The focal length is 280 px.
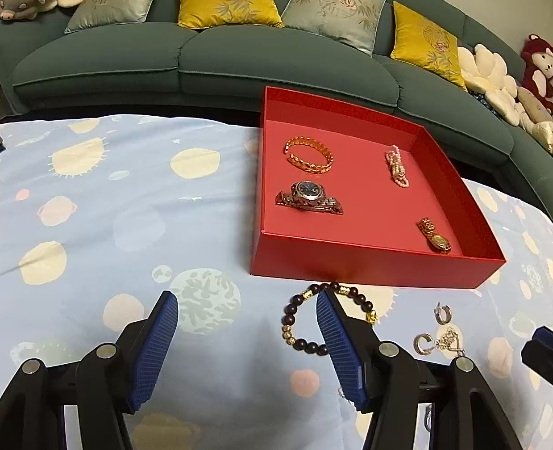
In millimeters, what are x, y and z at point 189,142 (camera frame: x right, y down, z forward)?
(-96, -93, 290)

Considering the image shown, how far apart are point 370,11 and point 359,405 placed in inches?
53.29

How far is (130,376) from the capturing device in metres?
0.062

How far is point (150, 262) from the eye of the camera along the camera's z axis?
0.612ft

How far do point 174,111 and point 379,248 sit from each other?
96.9cm

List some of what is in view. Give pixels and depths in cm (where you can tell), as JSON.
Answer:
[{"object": "pink bead bracelet", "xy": [397, 166]}, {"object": "silver watch", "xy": [308, 198], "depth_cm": 23.7}, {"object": "gold bangle", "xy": [308, 154]}, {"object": "dark bead bracelet", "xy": [290, 320]}, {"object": "red tray", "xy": [363, 268], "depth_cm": 19.1}, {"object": "gold watch", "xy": [436, 235], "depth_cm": 25.9}]

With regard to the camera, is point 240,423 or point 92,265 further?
point 92,265

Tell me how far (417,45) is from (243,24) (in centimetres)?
78.2

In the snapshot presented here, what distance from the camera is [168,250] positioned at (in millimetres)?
197

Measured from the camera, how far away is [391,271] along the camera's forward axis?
0.195 metres

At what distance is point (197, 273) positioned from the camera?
19.0 cm

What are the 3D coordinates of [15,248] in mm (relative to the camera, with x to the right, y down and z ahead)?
(-221, 20, 157)

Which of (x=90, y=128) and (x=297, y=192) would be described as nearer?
(x=297, y=192)

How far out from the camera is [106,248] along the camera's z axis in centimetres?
18.4

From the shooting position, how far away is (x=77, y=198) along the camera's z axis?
0.207 m

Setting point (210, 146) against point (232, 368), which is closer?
point (232, 368)

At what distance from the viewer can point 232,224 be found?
22.5 centimetres

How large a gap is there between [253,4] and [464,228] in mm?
1091
